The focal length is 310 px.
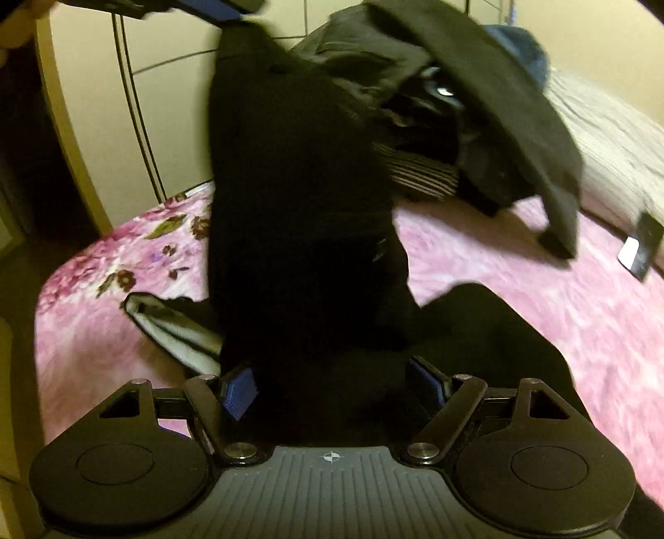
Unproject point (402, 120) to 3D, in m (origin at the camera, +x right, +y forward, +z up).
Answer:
(0.105, 0.382, 0.228)

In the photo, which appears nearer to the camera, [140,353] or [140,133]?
[140,353]

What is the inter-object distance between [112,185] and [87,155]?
18.1 centimetres

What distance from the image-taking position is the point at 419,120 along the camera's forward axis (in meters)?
0.38

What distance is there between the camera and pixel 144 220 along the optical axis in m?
0.47

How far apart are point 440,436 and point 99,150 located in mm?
1348

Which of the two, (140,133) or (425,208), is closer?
(425,208)

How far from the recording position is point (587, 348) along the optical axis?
305mm

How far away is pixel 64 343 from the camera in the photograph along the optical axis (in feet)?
0.97

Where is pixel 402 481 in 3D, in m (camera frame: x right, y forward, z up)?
(0.014, 0.047, -0.036)

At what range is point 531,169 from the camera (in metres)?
0.34

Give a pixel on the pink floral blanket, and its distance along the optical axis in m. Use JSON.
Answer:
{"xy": [539, 290], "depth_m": 0.373}

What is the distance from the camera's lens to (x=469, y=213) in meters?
0.48

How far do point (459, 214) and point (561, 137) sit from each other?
0.23m

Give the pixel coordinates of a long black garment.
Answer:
[299, 207]

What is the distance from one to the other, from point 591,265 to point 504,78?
361 millimetres

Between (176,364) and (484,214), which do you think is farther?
(484,214)

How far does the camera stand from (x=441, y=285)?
14.49 inches

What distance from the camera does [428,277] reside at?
377mm
